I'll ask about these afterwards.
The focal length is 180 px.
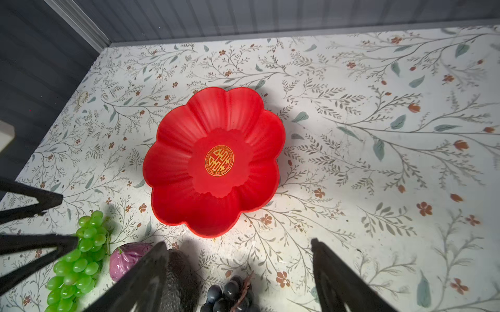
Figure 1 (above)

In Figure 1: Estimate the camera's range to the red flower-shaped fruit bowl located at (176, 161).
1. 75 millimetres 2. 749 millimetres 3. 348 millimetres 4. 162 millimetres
3
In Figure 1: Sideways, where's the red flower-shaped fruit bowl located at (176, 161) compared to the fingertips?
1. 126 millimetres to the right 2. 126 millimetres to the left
2
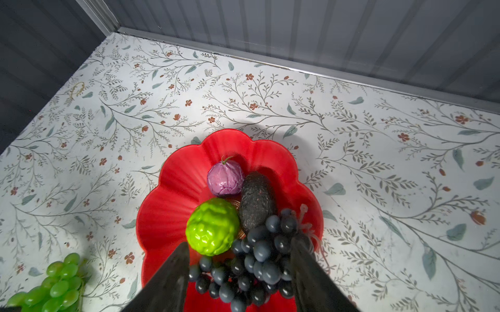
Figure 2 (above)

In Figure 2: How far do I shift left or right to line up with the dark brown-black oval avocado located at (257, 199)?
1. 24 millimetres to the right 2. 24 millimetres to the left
1
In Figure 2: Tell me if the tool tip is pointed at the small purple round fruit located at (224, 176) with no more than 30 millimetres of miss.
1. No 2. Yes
1
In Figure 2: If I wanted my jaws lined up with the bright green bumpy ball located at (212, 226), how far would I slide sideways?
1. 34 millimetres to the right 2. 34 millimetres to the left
2
